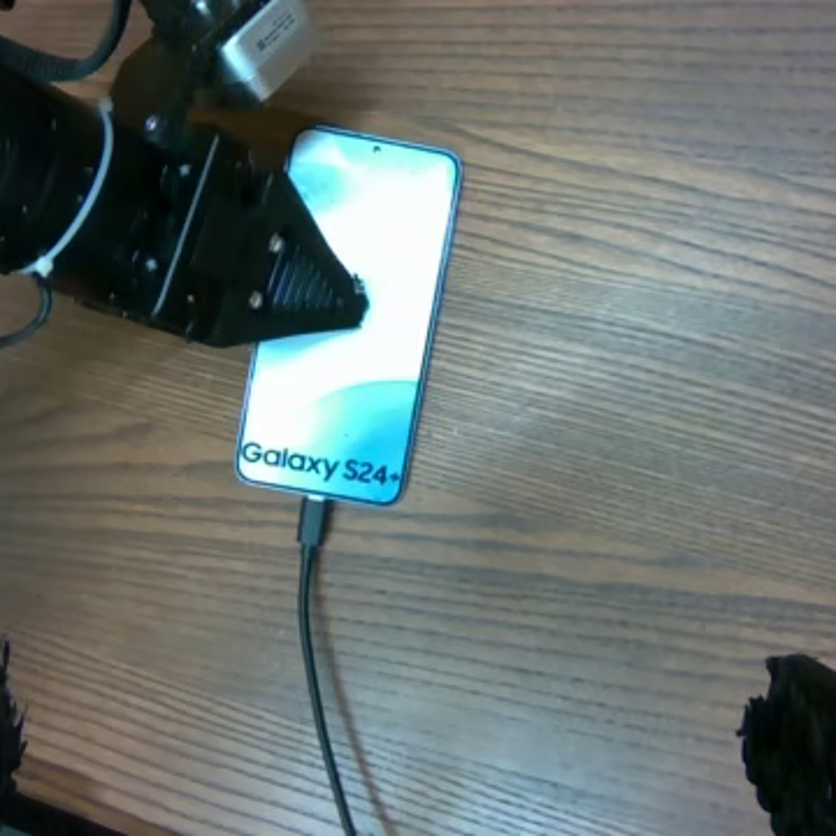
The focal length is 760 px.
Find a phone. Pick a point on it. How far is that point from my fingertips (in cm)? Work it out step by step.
Where the fingertips would meet: pixel (400, 690), depth ≈ 9.5 cm
Phone: pixel (333, 395), depth ≈ 34.0 cm
Forward = object depth - fingertip depth = 34.0 - 9.5 = 24.5 cm
Right of the fingertips ≈ -3.1 cm
Down from the fingertips ≈ -4.3 cm
Straight-line distance = √(forward² + right² + down²) = √(24.5² + (-3.1)² + (-4.3)²) = 25.1 cm
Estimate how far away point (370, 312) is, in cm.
33.6
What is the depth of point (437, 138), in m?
0.34
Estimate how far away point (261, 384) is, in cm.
34.5
